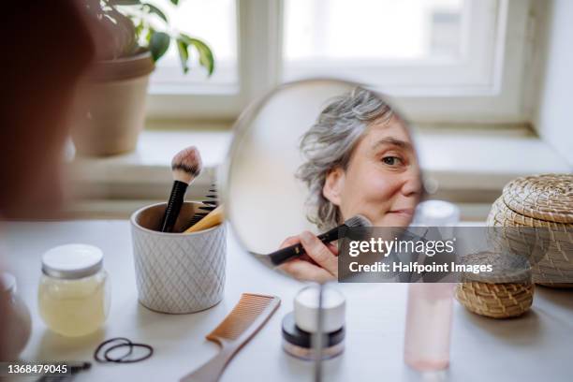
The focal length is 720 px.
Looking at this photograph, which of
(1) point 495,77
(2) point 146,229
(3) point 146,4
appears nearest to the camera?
(2) point 146,229

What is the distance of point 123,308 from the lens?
825 mm

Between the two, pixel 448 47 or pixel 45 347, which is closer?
pixel 45 347

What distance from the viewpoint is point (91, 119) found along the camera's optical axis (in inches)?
43.9

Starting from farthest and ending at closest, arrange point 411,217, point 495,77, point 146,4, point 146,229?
1. point 495,77
2. point 146,4
3. point 146,229
4. point 411,217

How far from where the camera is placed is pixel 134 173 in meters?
1.14

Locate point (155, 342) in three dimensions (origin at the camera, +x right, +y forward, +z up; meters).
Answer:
(-0.14, 0.76, -0.16)

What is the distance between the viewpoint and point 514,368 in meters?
0.73

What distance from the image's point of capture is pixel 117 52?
42.1 inches

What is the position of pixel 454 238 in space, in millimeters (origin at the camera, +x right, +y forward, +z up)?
(200, 851, -56)

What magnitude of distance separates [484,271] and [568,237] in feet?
0.36

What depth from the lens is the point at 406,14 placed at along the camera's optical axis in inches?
50.8

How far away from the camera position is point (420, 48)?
4.32ft

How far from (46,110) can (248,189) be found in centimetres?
19

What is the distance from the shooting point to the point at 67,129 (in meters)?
0.63

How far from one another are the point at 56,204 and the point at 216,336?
0.22m

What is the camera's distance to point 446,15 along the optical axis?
128cm

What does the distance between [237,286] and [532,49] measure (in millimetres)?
677

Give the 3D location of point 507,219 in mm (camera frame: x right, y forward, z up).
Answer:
(265, 858, -34)

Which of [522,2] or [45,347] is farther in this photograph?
[522,2]

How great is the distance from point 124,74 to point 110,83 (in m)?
0.02

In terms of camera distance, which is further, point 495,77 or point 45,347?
point 495,77

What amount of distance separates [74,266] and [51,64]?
23 centimetres
